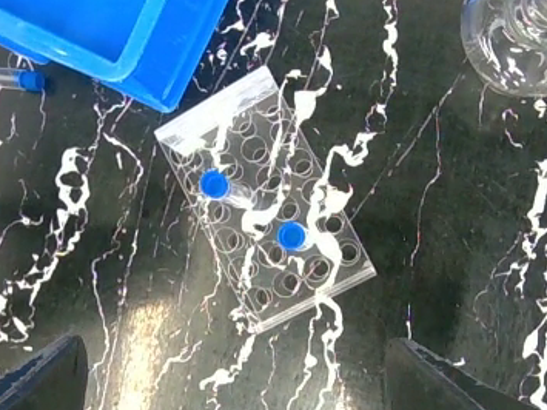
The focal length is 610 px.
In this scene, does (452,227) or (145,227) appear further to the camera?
(145,227)

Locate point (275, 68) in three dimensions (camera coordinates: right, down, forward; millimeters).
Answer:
(0, -83, 383)

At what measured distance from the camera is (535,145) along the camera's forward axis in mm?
353

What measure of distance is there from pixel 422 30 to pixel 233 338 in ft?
0.708

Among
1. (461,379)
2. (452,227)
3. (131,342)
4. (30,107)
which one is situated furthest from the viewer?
(30,107)

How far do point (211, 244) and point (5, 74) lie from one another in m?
0.182

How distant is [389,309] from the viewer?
356 mm

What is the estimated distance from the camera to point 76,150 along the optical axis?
1.311 feet

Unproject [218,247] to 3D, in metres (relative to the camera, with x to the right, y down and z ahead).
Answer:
(-0.035, 0.027, 0.377)

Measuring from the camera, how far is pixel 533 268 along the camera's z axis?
1.135 ft

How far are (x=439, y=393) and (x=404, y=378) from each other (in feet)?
0.077

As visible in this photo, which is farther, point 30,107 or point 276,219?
point 30,107

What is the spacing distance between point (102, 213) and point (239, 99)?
0.389ft

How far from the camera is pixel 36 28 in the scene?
12.55 inches

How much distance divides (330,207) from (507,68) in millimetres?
120

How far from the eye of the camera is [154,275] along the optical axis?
382 mm

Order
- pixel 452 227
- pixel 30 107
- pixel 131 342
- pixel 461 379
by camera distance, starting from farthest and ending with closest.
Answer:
pixel 30 107
pixel 131 342
pixel 452 227
pixel 461 379

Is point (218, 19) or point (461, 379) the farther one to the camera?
point (218, 19)

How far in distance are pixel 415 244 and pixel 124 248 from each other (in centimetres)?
18.2

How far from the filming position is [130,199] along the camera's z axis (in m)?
0.390

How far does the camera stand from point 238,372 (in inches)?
14.44

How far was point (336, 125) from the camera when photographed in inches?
14.69

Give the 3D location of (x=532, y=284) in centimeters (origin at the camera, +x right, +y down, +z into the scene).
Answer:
(14.6, 4.5, 34.5)
